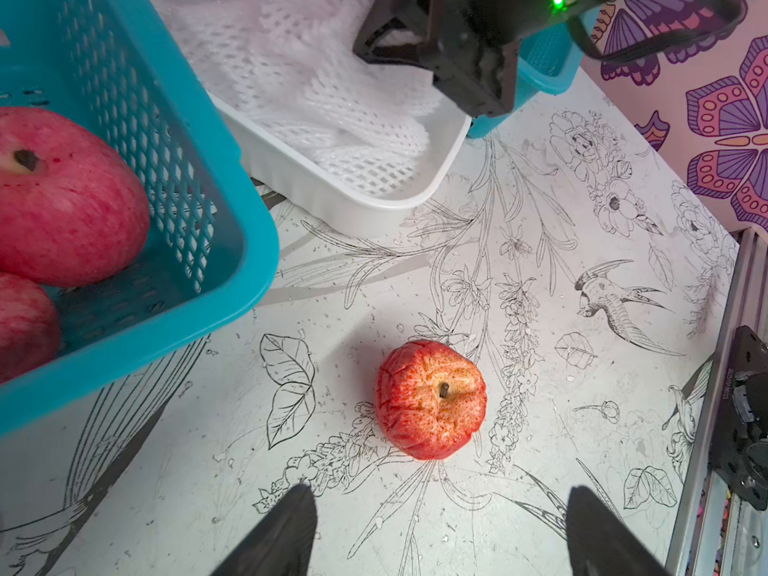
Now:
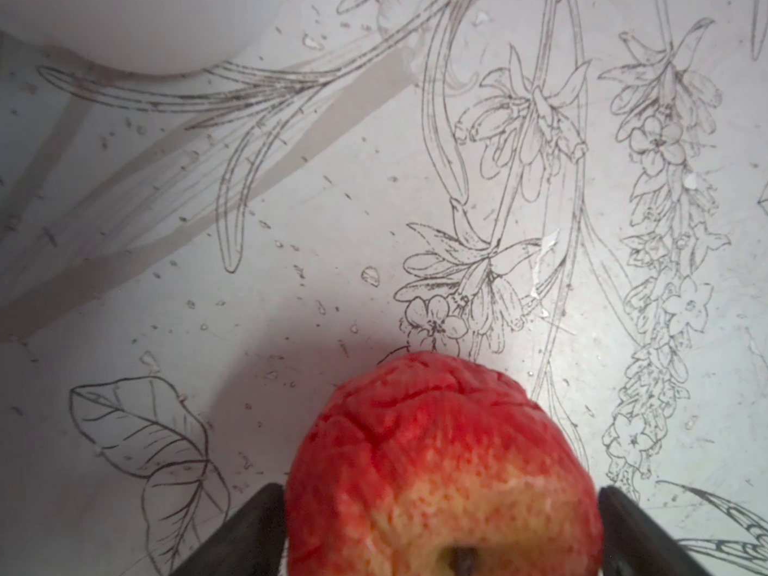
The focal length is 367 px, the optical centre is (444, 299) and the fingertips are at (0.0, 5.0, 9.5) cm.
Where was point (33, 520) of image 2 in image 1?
[221, 389]
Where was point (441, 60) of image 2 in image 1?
[440, 261]
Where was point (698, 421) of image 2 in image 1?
[532, 438]
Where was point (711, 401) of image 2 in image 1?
[538, 430]
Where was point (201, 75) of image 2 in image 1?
[355, 239]
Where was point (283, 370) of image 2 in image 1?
[355, 354]
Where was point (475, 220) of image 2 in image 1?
[444, 319]
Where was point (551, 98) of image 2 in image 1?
[477, 285]
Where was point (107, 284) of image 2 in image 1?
[296, 297]
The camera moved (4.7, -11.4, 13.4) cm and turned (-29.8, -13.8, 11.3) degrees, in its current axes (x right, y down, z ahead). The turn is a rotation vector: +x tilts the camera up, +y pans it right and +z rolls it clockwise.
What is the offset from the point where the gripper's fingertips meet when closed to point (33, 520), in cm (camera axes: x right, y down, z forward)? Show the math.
Match in image 1: (221, 389)
Lens distortion: small
Without the rotation = (221, 389) rotated by (29.8, 13.8, -11.3) degrees = (332, 225)
Parallax in x = 332 - 33 = 299 px
Pixels from centre = 332 - 444 = -112 px
Depth = (focal length × move right - pixels from centre × move ahead) / parallax = (367 × 4.7 - (-112) × 13.4) / 299 = (1724.9 - (-1500.8)) / 299 = 3225.7 / 299 = 10.8 cm
Right of the camera ≈ -12.2 cm
Down from the camera ≈ 6.1 cm
From the fingertips = (right, down, depth) - fingertips = (-12.2, 6.1, 10.8) - (0.0, 5.0, 9.5) = (-12.2, 1.1, 1.3) cm
Between the fingers? no
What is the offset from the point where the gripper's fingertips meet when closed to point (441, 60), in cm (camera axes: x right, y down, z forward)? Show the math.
Match in image 1: (440, 261)
Lens distortion: small
Without the rotation = (440, 261) rotated by (29.8, 13.8, -11.3) degrees = (509, 23)
Parallax in x = 509 - 441 = 68 px
Pixels from centre = 509 - 444 = 65 px
Depth = (focal length × move right - pixels from centre × move ahead) / parallax = (367 × 4.7 - 65 × 13.4) / 68 = (1724.9 - 871) / 68 = 853.9 / 68 = 12.6 cm
Right of the camera ≈ -0.1 cm
Down from the camera ≈ -7.8 cm
From the fingertips = (right, down, depth) - fingertips = (-0.1, -7.8, 12.6) - (0.0, 5.0, 9.5) = (-0.1, -12.8, 3.1) cm
Between the fingers? no
